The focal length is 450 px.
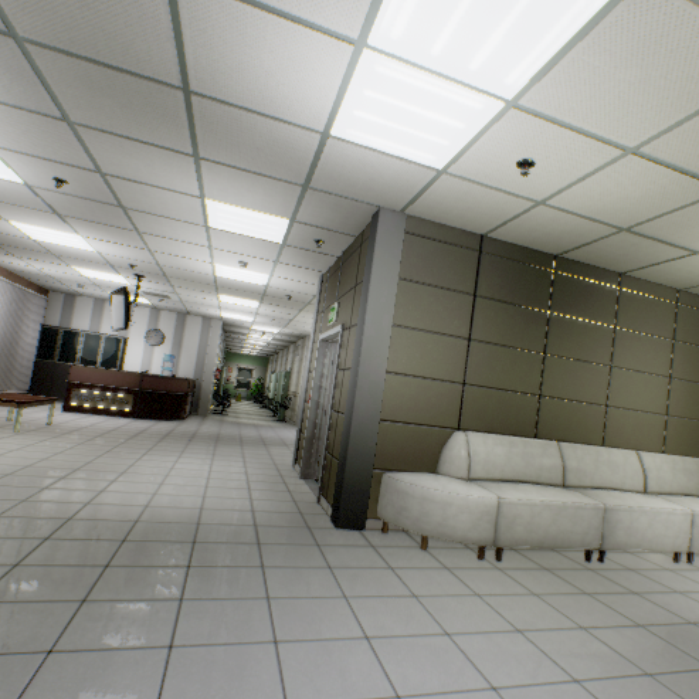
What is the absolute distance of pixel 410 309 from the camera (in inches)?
188

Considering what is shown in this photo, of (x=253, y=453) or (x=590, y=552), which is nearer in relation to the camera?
(x=590, y=552)

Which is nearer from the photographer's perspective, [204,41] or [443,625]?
[443,625]

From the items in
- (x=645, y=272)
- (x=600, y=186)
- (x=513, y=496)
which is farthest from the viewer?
(x=645, y=272)

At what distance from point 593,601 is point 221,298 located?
1028cm

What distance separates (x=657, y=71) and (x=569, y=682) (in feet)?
10.8

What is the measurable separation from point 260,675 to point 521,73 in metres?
3.44

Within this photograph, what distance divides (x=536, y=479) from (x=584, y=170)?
3096 millimetres

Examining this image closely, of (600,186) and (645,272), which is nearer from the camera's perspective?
(600,186)

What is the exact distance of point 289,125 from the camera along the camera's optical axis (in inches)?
142

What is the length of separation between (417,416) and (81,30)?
3.92 meters

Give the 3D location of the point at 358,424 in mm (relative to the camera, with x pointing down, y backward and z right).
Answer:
(765, -4538, 109)

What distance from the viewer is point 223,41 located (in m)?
2.85

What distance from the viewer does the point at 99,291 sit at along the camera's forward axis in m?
13.4

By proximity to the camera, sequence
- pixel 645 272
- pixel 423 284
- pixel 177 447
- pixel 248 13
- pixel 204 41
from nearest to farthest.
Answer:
pixel 248 13 → pixel 204 41 → pixel 423 284 → pixel 645 272 → pixel 177 447

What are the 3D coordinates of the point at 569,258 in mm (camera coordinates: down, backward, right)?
(-1082, -5297, 2662)

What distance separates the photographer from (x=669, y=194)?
3.57 metres

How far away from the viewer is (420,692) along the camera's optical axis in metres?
2.00

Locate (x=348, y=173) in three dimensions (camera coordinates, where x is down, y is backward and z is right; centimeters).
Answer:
(-157, -418, 1)

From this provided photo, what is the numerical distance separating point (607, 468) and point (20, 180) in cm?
763

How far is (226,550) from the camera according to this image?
140 inches

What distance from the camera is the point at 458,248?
16.3 ft

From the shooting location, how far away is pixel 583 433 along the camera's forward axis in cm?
523
